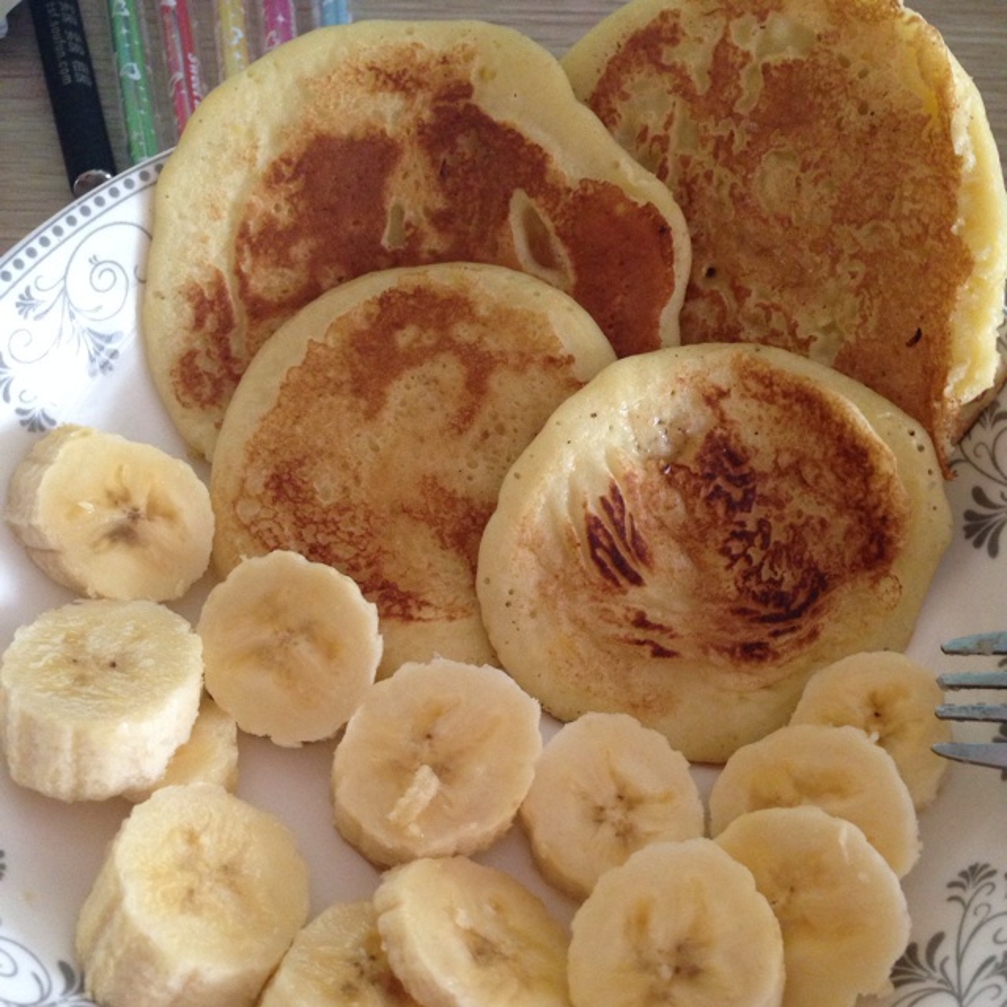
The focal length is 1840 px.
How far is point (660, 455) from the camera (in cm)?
32.3
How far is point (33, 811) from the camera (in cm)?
28.9
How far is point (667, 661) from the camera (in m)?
0.312
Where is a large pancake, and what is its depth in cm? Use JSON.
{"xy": [394, 197], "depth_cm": 33.8}
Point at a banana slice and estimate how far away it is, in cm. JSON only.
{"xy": [822, 785], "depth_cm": 28.6}
